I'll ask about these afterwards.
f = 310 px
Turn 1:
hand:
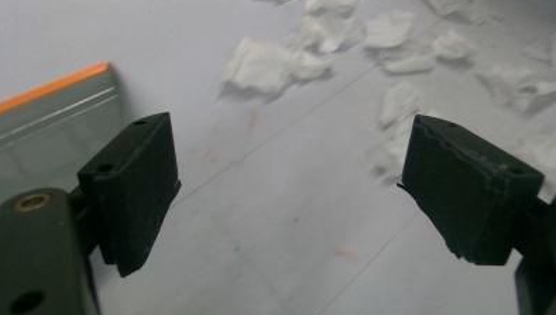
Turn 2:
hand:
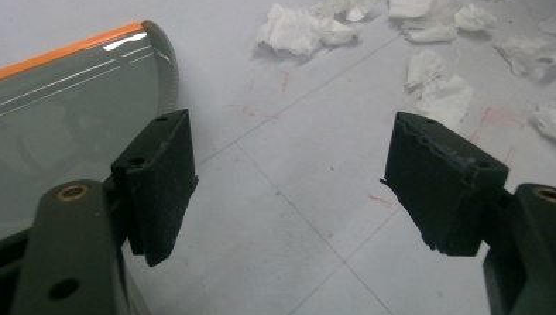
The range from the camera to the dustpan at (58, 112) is 19.1 cm.
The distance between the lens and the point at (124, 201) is 7.7 cm.
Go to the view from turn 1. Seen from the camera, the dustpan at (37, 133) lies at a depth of 19.6 cm.
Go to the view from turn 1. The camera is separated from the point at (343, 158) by 19.2 cm.
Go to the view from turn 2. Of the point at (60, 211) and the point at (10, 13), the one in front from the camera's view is the point at (60, 211).
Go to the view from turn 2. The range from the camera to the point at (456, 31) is 24.6 cm.
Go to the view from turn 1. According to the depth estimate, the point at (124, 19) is 26.3 cm from the camera.
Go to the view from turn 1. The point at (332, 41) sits 24.8 cm from the camera.
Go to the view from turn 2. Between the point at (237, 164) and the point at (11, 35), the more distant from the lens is the point at (11, 35).
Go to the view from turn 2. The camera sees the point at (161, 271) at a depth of 14.7 cm.
